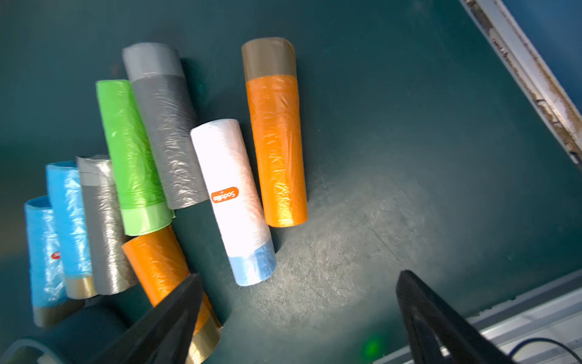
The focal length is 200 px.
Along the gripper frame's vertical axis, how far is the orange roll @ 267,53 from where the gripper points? up 3.7 in
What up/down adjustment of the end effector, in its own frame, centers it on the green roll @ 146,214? down 1.6 in
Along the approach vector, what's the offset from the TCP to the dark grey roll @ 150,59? 5.6 in
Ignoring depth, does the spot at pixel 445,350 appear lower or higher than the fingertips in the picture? lower
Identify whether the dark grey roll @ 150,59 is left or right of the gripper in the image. left
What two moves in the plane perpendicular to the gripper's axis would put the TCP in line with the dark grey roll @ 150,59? left 5.2 in / up 3.6 in
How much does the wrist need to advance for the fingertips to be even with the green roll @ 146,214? 4.3 in
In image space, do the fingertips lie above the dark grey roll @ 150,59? no
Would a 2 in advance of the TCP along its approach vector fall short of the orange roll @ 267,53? yes
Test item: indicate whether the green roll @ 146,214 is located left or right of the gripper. left
